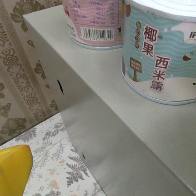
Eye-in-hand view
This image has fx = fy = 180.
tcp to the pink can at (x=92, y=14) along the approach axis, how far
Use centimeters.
Roughly 8.8 cm ahead of the tips.

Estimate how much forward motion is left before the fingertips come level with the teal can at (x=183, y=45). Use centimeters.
2.2 cm.

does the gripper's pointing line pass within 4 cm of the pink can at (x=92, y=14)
No.

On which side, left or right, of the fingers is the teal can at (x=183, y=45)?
Easy: right.

